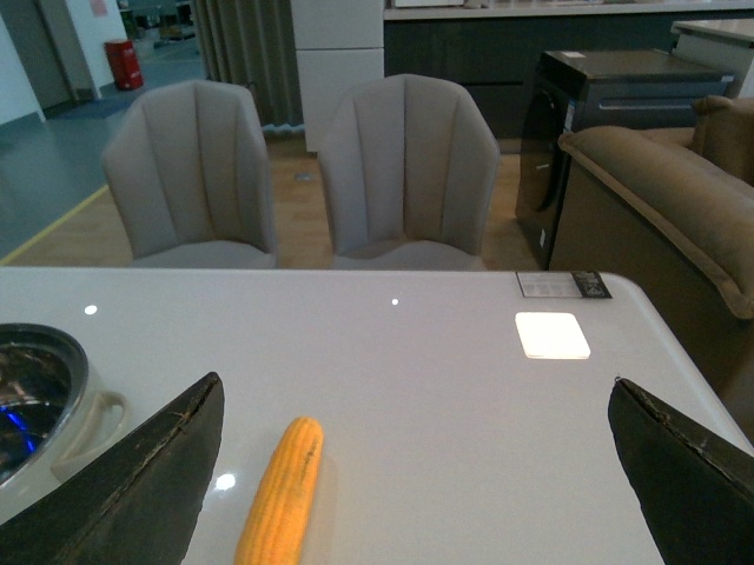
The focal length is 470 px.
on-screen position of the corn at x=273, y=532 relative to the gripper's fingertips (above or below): below
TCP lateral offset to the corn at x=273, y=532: left by 9 cm
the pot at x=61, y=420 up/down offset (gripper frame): down by 20 cm
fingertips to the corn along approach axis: 14 cm
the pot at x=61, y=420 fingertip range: 37 cm
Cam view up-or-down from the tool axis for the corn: down
